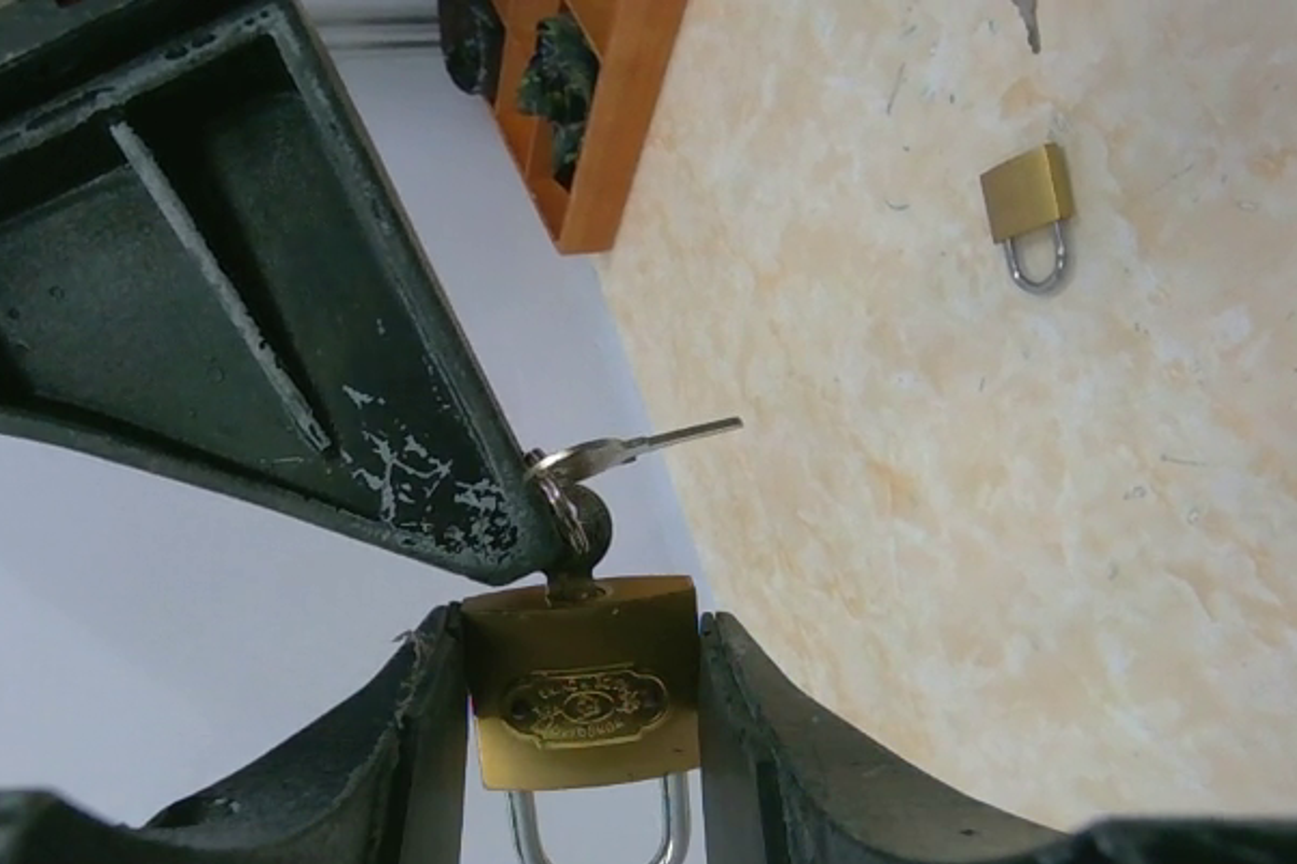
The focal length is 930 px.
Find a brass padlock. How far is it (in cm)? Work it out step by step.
Position in the image: (1026, 188)
Opposite edges: (1019, 157), (1050, 291)
Size in the image = sqrt((1050 - 1019)**2 + (291 - 157)**2) = 138 px
Physical size ~ 5.8 cm
Distance from the camera = focal length * physical size / size in the image = 930 * 5.8 / 138 = 39.1 cm
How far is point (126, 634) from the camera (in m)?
0.653
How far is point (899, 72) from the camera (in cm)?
45.2
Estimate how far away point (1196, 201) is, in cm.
33.5
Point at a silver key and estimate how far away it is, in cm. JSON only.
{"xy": [576, 464], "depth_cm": 14.1}
